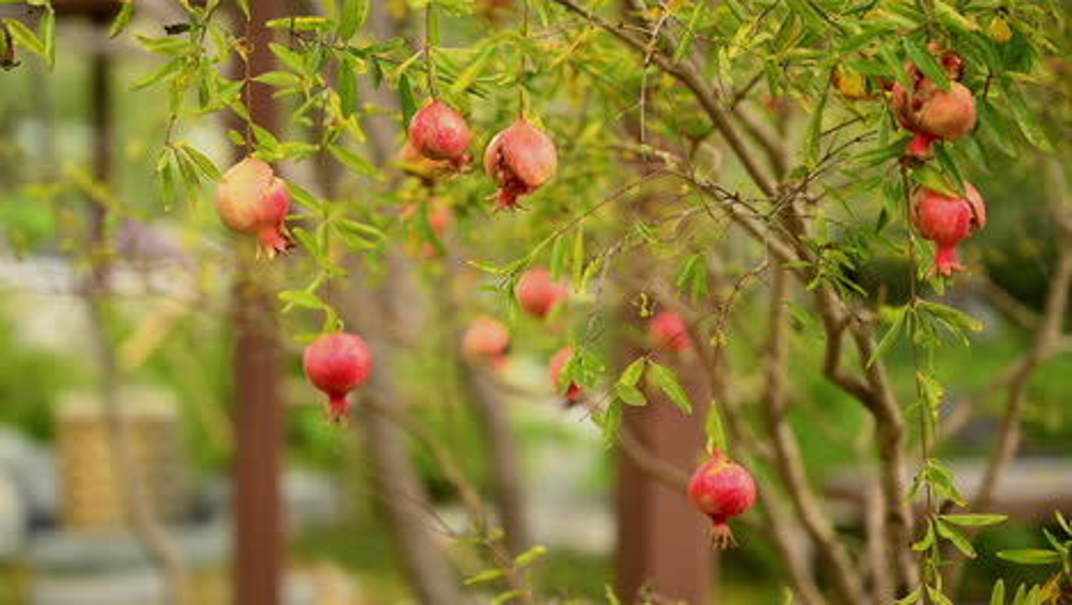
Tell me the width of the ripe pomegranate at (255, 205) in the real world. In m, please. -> 0.05 m
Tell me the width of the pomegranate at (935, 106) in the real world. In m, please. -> 0.06 m
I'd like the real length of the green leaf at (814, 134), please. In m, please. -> 0.06 m
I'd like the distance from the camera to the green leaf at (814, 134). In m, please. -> 1.65 m
